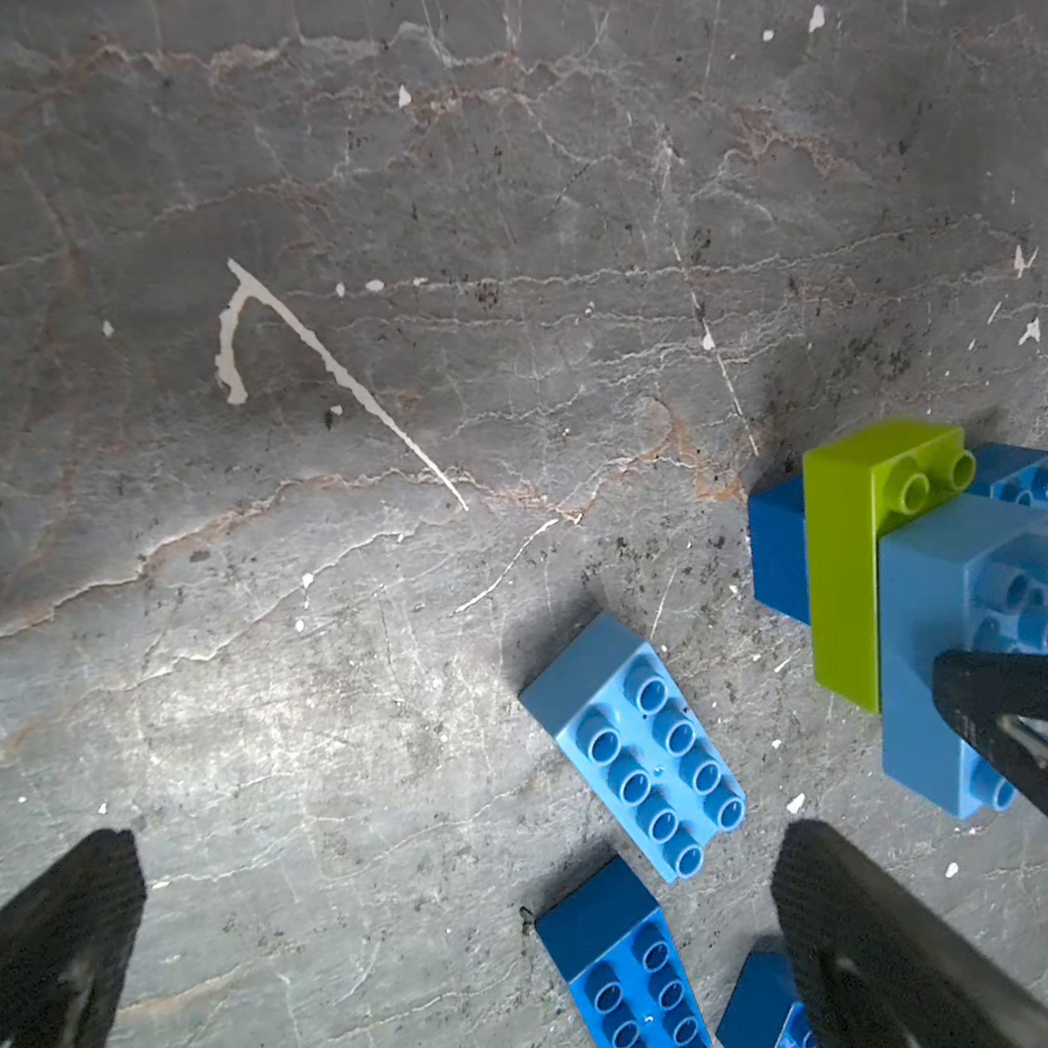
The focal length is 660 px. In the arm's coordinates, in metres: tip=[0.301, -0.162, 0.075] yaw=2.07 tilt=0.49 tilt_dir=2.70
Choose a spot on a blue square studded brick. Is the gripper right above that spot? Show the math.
Blue square studded brick: pixel (607, 705)
Spot straight below the gripper: (347, 682)
Gap right in the image ≈ 0.057 m
Gap up in the image ≈ -0.008 m
Image right, in the arm's axes = (cos(yaw), sin(yaw)) = (cos(2.07), sin(2.07)) = (-0.479, 0.878)
Image up, in the arm's axes = (-sin(yaw), cos(yaw)) = (-0.878, -0.479)
Move = gap right × image right + gap up × image up = 0.057 × (-0.479, 0.878) + (-0.008) × (-0.878, -0.479) = (-0.020, 0.054) m
New position = tip + move = (0.301, -0.162) + (-0.020, 0.054) = (0.281, -0.108) m
Length of the move = √((-0.020)² + 0.054²) = 0.058 m
Lined up (within 0.02 m)? 0.058 ≥ 0.02, so no
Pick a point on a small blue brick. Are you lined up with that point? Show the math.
Small blue brick: pixel (607, 931)
Spot straight below the gripper: (347, 682)
Gap right in the image ≈ 0.065 m
Gap up in the image ≈ -0.074 m
Image right, in the arm's axes = (cos(yaw), sin(yaw)) = (cos(2.07), sin(2.07)) = (-0.479, 0.878)
Image up, in the arm's axes = (-sin(yaw), cos(yaw)) = (-0.878, -0.479)
Move = gap right × image right + gap up × image up = 0.065 × (-0.479, 0.878) + (-0.074) × (-0.878, -0.479) = (0.034, 0.093) m
New position = tip + move = (0.301, -0.162) + (0.034, 0.093) = (0.335, -0.069) m
Length of the move = √(0.034² + 0.093²) = 0.099 m
Lined up (within 0.02 m)? 0.099 ≥ 0.02, so no
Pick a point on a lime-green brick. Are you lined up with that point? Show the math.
Lime-green brick: pixel (897, 470)
Spot straight below the gripper: (347, 682)
Gap right in the image ≈ 0.119 m
Gap up in the image ≈ 0.043 m
Image right, in the arm's axes = (cos(yaw), sin(yaw)) = (cos(2.07), sin(2.07)) = (-0.479, 0.878)
Image up, in the arm's axes = (-sin(yaw), cos(yaw)) = (-0.878, -0.479)
Move = gap right × image right + gap up × image up = 0.119 × (-0.479, 0.878) + 0.043 × (-0.878, -0.479) = (-0.095, 0.084) m
New position = tip + move = (0.301, -0.162) + (-0.095, 0.084) = (0.206, -0.078) m
Length of the move = √((-0.095)² + 0.084²) = 0.127 m
Lined up (within 0.02 m)? 0.127 ≥ 0.02, so no
